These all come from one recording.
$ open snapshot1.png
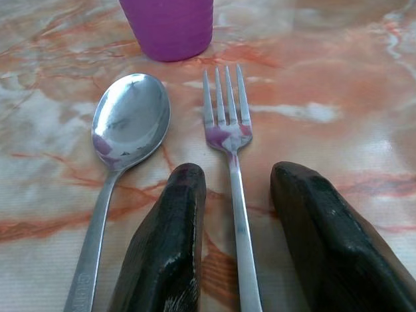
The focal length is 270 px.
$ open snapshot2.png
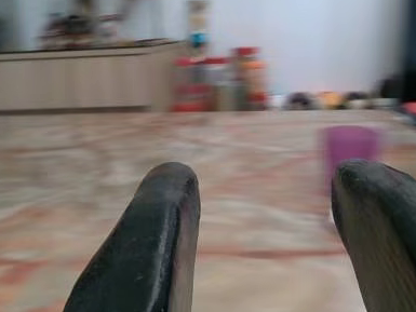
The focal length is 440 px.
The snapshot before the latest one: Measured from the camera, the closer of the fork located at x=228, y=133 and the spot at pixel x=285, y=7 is the fork located at x=228, y=133.
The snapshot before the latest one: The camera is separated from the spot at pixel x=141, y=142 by 11.7 cm.
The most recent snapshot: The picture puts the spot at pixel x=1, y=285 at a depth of 36.7 cm.
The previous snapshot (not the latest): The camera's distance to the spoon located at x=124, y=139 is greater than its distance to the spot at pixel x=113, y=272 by 2.8 cm.
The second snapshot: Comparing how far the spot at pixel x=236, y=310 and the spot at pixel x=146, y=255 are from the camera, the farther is the spot at pixel x=236, y=310.
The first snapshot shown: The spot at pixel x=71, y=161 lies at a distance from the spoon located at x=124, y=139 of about 3.3 cm.
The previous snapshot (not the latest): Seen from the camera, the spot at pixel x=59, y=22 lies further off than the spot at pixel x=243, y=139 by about 14.6 cm.
